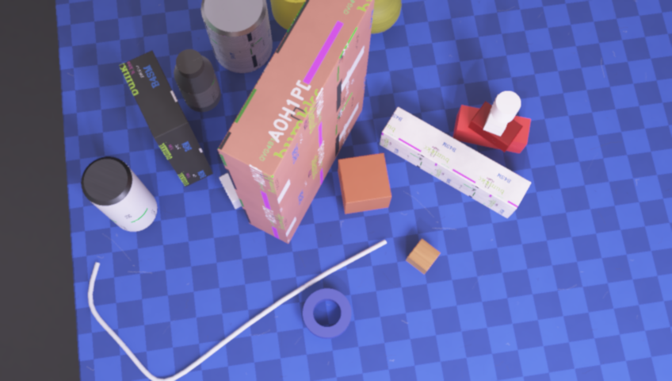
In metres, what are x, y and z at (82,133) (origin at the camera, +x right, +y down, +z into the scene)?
(-0.309, -0.069, 0.987)

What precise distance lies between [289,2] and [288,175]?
0.293 metres

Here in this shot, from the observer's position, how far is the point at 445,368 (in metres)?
0.918

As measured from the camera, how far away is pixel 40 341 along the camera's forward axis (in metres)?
1.526

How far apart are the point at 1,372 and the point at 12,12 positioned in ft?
2.428

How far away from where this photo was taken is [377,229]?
3.147ft

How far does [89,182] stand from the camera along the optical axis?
83.2 cm

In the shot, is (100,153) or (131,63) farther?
(100,153)

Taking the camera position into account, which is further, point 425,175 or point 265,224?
point 425,175

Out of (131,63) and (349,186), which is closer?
(131,63)

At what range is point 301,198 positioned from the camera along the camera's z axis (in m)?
0.879

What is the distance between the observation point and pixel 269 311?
929 mm

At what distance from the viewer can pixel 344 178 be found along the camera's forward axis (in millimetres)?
921

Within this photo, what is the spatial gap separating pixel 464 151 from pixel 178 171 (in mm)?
327

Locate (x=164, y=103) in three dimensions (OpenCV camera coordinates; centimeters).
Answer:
(-17.0, -8.6, 80.4)

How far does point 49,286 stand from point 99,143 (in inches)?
26.43

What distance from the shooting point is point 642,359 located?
3.029 ft
